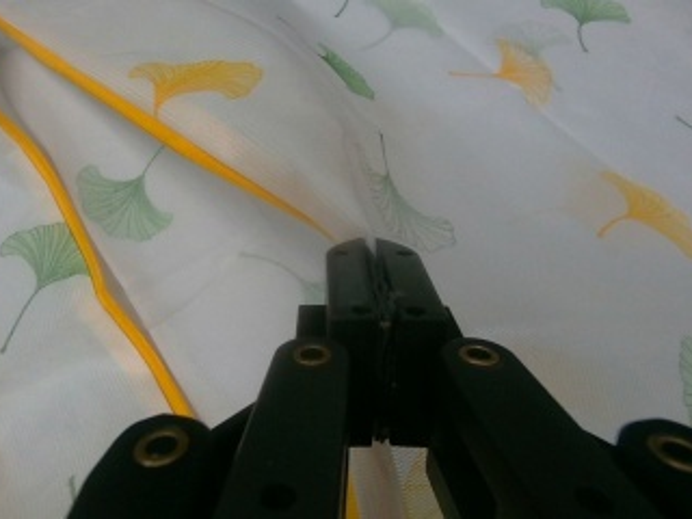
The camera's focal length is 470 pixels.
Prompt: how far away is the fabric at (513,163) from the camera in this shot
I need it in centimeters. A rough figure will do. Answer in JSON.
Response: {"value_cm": 25}

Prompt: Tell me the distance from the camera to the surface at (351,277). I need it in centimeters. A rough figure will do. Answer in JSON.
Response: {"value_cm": 9}

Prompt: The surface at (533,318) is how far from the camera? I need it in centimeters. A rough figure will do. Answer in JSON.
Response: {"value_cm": 21}

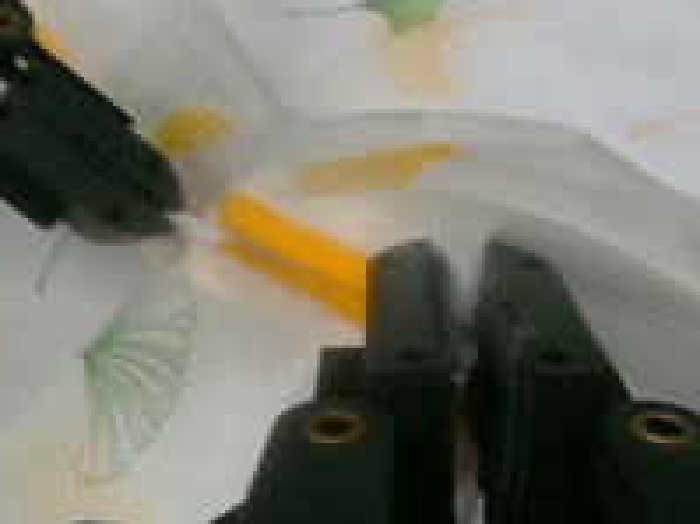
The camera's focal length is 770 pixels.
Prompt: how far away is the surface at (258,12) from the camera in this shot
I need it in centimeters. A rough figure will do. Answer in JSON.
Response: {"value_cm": 32}

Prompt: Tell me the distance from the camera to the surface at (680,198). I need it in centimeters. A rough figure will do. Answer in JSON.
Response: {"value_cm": 23}

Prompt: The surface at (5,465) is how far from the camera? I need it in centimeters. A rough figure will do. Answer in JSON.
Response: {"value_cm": 22}

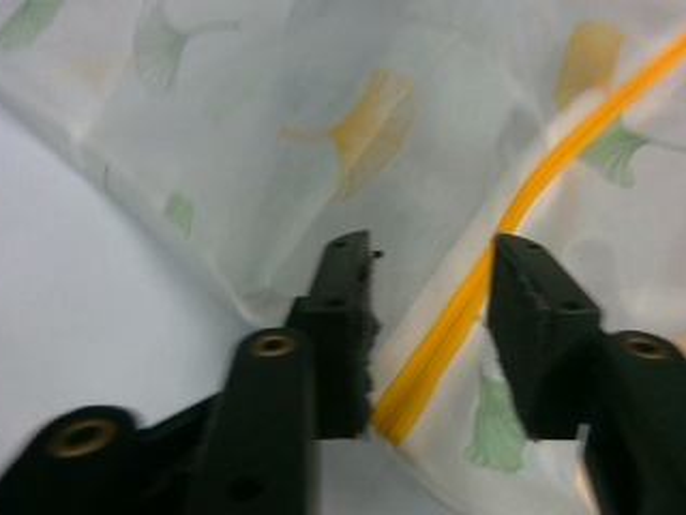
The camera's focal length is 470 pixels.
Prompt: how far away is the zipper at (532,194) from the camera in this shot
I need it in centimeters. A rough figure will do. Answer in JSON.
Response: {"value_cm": 19}

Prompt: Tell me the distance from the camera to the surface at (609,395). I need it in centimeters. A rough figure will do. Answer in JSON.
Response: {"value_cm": 6}

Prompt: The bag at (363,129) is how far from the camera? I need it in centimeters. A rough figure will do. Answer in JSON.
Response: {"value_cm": 23}

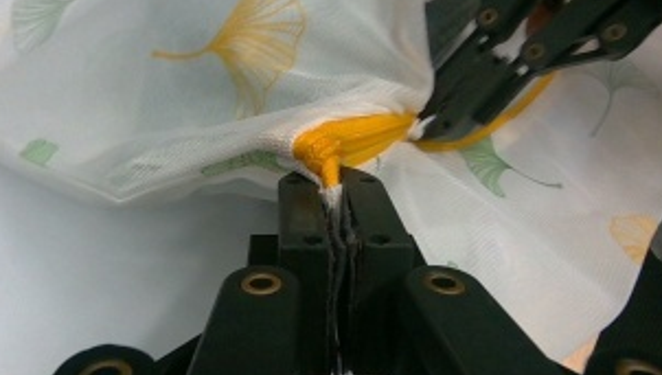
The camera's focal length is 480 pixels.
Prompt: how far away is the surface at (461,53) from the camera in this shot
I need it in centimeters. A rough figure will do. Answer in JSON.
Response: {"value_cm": 19}

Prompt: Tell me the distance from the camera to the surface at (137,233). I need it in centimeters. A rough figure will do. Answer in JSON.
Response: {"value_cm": 22}

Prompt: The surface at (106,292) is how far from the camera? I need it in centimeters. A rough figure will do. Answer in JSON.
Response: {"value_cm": 20}

